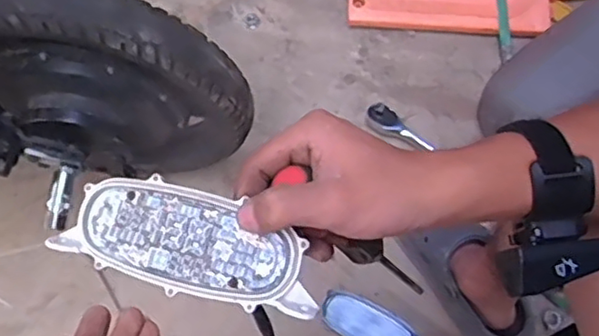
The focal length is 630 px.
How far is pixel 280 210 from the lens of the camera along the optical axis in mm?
316

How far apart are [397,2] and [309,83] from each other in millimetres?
208

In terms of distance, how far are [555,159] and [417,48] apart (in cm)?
69.7

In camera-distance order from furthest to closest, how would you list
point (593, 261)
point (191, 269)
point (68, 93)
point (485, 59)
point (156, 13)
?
point (485, 59), point (68, 93), point (156, 13), point (593, 261), point (191, 269)

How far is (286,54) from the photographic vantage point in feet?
3.373

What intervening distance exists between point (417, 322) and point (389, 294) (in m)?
0.051

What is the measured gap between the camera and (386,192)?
0.336 meters

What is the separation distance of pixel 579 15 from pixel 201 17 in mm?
598

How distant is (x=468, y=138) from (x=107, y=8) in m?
0.581

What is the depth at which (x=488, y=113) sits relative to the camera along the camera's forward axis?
3.038 ft

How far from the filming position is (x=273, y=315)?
830 mm

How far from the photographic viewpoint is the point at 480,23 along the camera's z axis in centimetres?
103.5

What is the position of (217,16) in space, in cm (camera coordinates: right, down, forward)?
(-13.6, -25.2, 105.6)

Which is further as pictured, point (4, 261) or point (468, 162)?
point (4, 261)

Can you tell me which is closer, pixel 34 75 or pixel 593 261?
pixel 593 261

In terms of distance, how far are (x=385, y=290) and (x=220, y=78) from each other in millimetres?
373

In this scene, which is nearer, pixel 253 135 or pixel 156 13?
pixel 156 13

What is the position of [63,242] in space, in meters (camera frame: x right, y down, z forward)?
(-0.132, 0.042, 0.368)

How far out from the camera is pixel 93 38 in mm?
607

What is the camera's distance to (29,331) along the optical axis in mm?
857

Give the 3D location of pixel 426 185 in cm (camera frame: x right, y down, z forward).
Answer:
(6.9, 1.0, 34.3)

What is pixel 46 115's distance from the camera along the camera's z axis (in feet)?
2.291

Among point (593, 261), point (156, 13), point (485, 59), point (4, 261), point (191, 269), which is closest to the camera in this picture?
point (191, 269)
